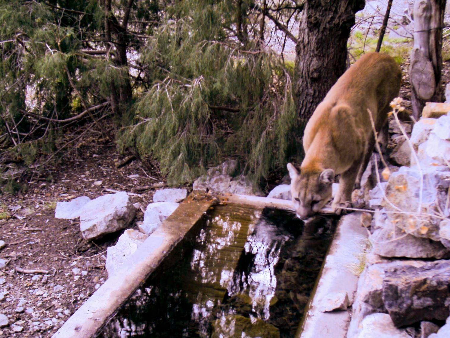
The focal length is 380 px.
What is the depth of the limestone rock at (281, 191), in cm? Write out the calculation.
Opposite edges: (267, 196), (291, 199)
Actual size ≈ 33.4 cm
Size in the image = sqrt((291 - 267)^2 + (199 - 196)^2) = 24 px
Distance = focal length * actual size / size in the image = 380 * 33.4 / 24 = 528.8 cm
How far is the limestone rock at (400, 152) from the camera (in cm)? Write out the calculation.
Opposite edges: (404, 139), (404, 165)
Actual size ≈ 35.9 cm
Size in the image = 165 - 139 = 26 px
Distance = focal length * actual size / size in the image = 380 * 35.9 / 26 = 524.7 cm
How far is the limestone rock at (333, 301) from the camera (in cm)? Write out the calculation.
Opposite edges: (318, 303), (349, 300)
Actual size ≈ 22.4 cm
Size in the image = sqrt((349 - 318)^2 + (303 - 300)^2) = 31 px
Distance = focal length * actual size / size in the image = 380 * 22.4 / 31 = 274.6 cm
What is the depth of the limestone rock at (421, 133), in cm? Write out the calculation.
Opposite edges: (432, 118), (416, 149)
Actual size ≈ 33.5 cm
Size in the image = sqrt((432 - 416)^2 + (149 - 118)^2) = 35 px
Distance = focal length * actual size / size in the image = 380 * 33.5 / 35 = 363.7 cm
